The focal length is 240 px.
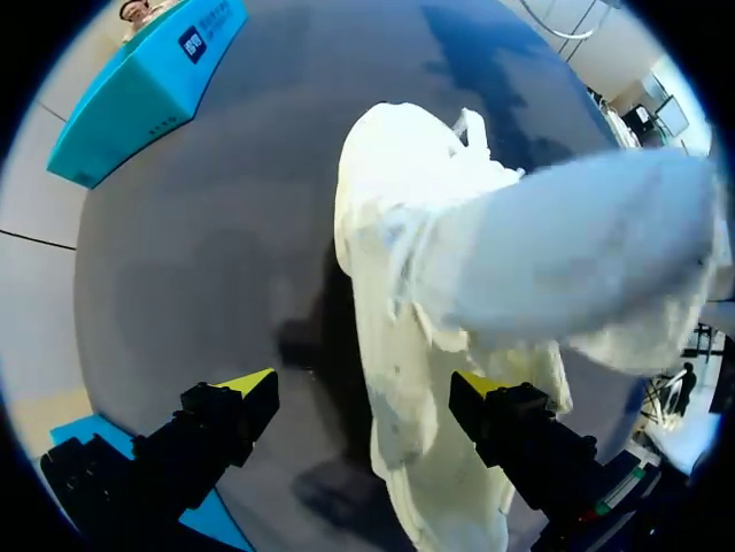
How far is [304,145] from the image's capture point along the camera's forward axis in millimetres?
183

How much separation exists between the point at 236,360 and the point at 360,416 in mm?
108

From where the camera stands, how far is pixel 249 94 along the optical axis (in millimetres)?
191

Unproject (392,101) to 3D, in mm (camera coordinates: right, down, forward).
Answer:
(26, -172, 185)

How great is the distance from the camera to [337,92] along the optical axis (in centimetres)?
18.7

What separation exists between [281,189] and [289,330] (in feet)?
0.369

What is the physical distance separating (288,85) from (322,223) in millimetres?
177

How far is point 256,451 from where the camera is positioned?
16.4 centimetres

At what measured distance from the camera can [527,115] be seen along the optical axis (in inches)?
7.16

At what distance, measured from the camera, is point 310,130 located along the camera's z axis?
18.4 cm

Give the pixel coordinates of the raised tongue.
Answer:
[574,254]

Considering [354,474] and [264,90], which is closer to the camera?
[354,474]

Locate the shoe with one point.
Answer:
(385,265)

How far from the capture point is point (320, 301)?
0.567 ft

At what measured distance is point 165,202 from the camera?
184 mm

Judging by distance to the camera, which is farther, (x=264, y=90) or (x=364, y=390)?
(x=264, y=90)

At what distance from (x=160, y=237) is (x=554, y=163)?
16.52 inches

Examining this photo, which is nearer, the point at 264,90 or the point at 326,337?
the point at 326,337

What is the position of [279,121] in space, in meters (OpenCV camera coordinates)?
(-0.082, -0.154, 0.186)
